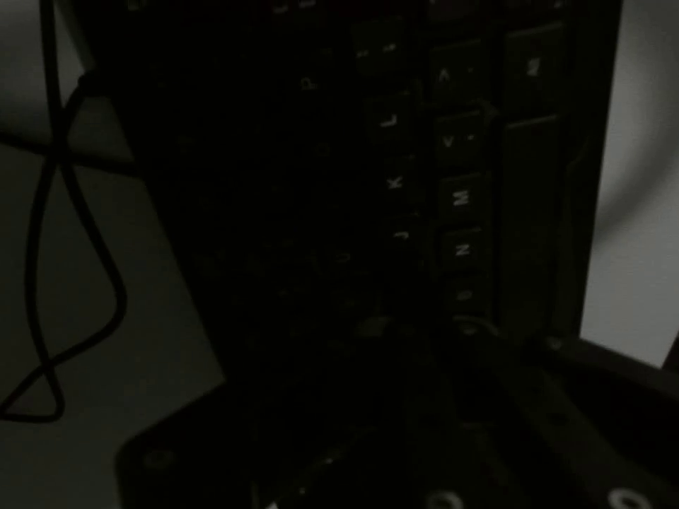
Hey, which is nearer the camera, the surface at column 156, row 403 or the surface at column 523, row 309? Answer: the surface at column 523, row 309
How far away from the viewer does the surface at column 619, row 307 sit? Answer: 208mm
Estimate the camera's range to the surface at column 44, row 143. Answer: 170mm
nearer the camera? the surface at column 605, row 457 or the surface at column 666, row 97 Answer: the surface at column 605, row 457
